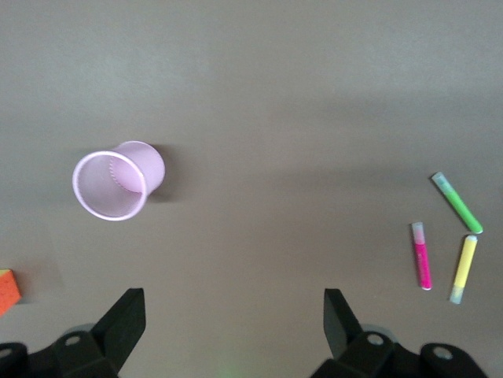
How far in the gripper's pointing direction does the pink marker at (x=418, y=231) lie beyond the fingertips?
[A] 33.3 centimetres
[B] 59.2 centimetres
[A]
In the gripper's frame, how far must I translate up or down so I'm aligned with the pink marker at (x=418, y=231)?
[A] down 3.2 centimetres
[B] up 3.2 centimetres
[A]
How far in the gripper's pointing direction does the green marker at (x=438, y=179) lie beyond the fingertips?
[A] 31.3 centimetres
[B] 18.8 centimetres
[A]
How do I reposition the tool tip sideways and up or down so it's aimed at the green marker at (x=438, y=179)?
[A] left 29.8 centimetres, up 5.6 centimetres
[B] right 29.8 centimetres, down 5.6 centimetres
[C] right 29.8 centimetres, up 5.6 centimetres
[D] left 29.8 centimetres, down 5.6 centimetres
[C]
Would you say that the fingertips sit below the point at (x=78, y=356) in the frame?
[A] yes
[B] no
[B]
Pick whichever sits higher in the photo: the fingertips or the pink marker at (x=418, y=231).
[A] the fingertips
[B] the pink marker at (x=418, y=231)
[B]
